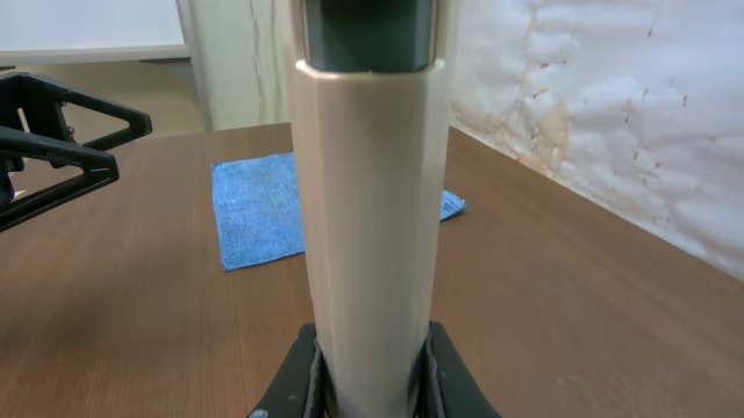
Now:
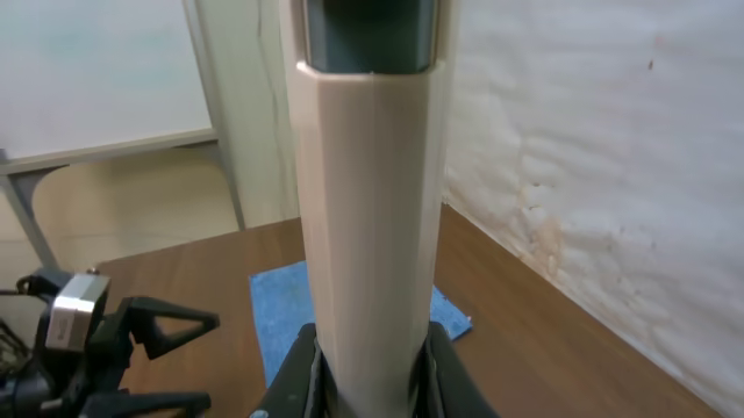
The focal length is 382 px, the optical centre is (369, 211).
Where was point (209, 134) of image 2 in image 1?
[181, 50]
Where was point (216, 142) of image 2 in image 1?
[189, 59]
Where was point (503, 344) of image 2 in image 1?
[501, 225]
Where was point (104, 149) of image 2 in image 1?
[57, 55]
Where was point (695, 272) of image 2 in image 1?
[739, 119]
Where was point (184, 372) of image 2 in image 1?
[121, 240]
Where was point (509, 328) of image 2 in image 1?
[508, 213]
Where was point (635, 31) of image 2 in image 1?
out of view
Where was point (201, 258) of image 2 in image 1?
[159, 151]
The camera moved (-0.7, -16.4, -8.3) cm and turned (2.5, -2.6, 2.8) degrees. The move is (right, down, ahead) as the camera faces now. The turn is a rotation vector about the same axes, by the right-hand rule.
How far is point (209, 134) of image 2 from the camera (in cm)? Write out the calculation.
Match in image 1: (181, 50)
Lens distortion: small
With the camera's turn undone = (181, 50) rotated by (-2.5, 2.6, -2.8) degrees = (198, 81)
Parallax in y = 81 - 134 = -53 px
Pixels from centre = 81 - 211 = -130 px
Depth = (focal length * move down - pixels from centre * move ahead) / parallax = (382 * (-16.4) - (-130) * (-8.3)) / (-53) = (-6264.8 - 1079) / (-53) = -7343.8 / (-53) = 138.6 cm
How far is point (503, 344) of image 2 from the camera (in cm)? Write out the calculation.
Match in image 1: (501, 225)
Lens distortion: small
With the camera's turn undone = (501, 225) rotated by (-2.5, 2.6, -2.8) degrees = (522, 235)
Parallax in y = 235 - 344 = -109 px
Pixels from centre = 235 - 211 = 24 px
Depth = (focal length * move down - pixels from centre * move ahead) / parallax = (382 * (-16.4) - 24 * (-8.3)) / (-109) = (-6264.8 - (-199.2)) / (-109) = -6065.6 / (-109) = 55.6 cm
